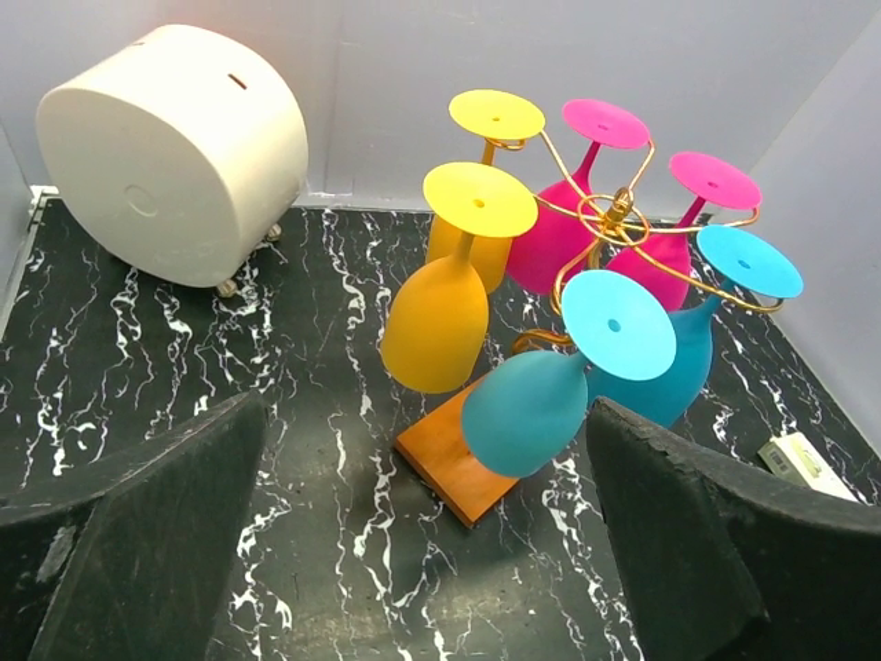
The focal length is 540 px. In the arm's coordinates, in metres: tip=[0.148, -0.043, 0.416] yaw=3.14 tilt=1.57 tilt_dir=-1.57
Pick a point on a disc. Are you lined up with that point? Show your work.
Disc: at (616, 322)
Where the gripper would land if lowered vertically: (313, 657)
Error right in the picture ≈ 0.133 m
Error up in the picture ≈ 0.128 m
Picture right, in the arm's axes = (cos(yaw), sin(yaw)) = (cos(3.14), sin(3.14)) = (-1.000, 0.002)
Picture up, in the arm's axes = (-sin(yaw), cos(yaw)) = (-0.002, -1.000)
Move = error right * picture right + error up * picture up = 0.133 * (-1.000, 0.002) + 0.128 * (-0.002, -1.000) = (-0.133, -0.128) m
Target = tip + move = (0.148, -0.043) + (-0.133, -0.128) = (0.015, -0.171) m
Distance to move = sqrt((-0.133)^2 + (-0.128)^2) = 0.185 m
Lined up (within 0.02 m)? 0.185 >= 0.02, so no
